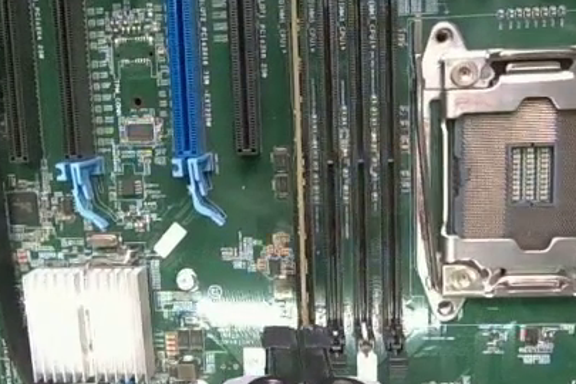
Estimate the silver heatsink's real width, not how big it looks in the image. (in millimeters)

45 millimeters.

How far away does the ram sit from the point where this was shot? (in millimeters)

193 millimeters.

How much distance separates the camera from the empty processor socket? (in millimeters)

191 millimeters.

